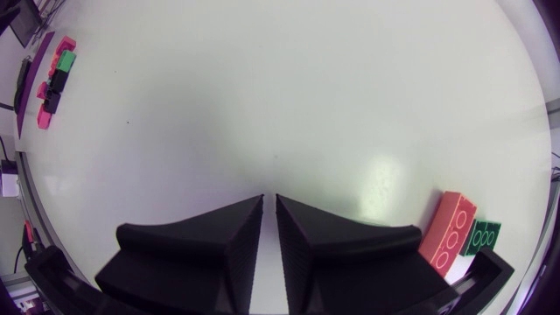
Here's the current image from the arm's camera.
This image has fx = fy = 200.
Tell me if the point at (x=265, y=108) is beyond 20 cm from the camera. no
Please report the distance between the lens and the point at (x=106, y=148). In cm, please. 13.9 cm
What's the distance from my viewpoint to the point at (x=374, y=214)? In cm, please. 11.5 cm
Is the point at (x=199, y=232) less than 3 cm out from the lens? no
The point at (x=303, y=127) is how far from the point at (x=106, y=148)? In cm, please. 17.7 cm
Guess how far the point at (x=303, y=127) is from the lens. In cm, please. 12.5 cm
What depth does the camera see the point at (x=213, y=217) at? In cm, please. 8.0 cm
